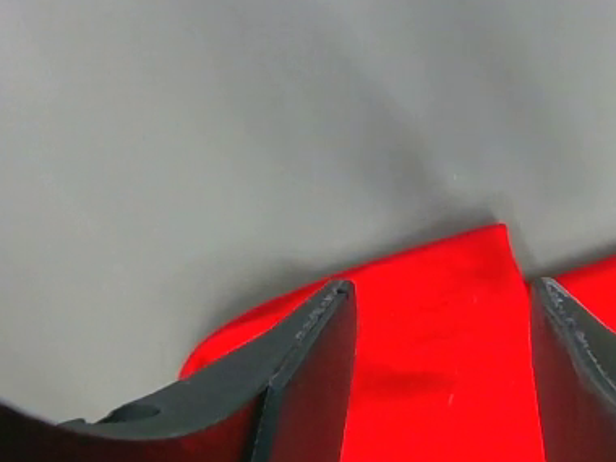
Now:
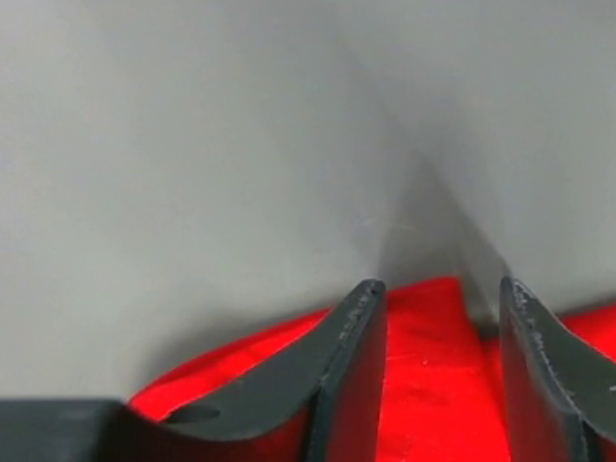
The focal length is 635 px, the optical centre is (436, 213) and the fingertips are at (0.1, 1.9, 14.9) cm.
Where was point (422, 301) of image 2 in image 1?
[470, 246]
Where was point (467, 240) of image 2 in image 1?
[514, 190]
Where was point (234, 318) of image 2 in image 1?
[298, 267]
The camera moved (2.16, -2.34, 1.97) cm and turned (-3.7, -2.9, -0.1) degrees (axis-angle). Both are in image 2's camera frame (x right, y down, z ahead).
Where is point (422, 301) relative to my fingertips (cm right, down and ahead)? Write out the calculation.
In image 1: (470, 246)
Lens distortion: small
With the camera's turn undone = (470, 246) rotated by (3.7, 2.9, 0.1) degrees = (502, 205)
Disparity in y = 205 − 301 = -96 px
Pixels from centre = 205 − 213 = -8 px
Depth = (focal length × move down − pixels from centre × move ahead) ÷ disparity = (635 × (-2.34) − (-8) × 1.97) ÷ (-96) = (-1485.9 − (-15.76)) ÷ (-96) = -1470.14 ÷ (-96) = 15.3 cm
Right of the camera = (x − centre x) × depth ÷ focal length = (422 − 436) × 15.3 ÷ 635 = -0.3 cm
Down from the camera = (y − centre y) × depth ÷ focal length = (301 − 213) × 15.3 ÷ 635 = 2.1 cm
From the fingertips = (right, down, depth) − fingertips = (-0.3, 2.1, 15.3) − (0.1, 1.9, 14.9) = (-0.4, 0.2, 0.4) cm
Between the fingers? yes
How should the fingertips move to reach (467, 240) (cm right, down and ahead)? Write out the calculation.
In image 1: (514, 190)
Lens distortion: small
With the camera's turn undone = (514, 190) rotated by (3.7, 2.9, 0.1) degrees = (547, 149)
Disparity in y = 149 − 240 = -91 px
Pixels from centre = 149 − 213 = -64 px
Depth = (focal length × move down − pixels from centre × move ahead) ÷ disparity = (635 × (-2.34) − (-64) × 1.97) ÷ (-91) = (-1485.9 − (-126.08)) ÷ (-91) = -1359.82 ÷ (-91) = 14.9 cm
Right of the camera = (x − centre x) × depth ÷ focal length = (467 − 436) × 14.9 ÷ 635 = 0.7 cm
Down from the camera = (y − centre y) × depth ÷ focal length = (240 − 213) × 14.9 ÷ 635 = 0.6 cm
From the fingertips = (right, down, depth) − fingertips = (0.7, 0.6, 14.9) − (0.1, 1.9, 14.9) = (0.6, -1.3, 0.0) cm
Between the fingers? maybe
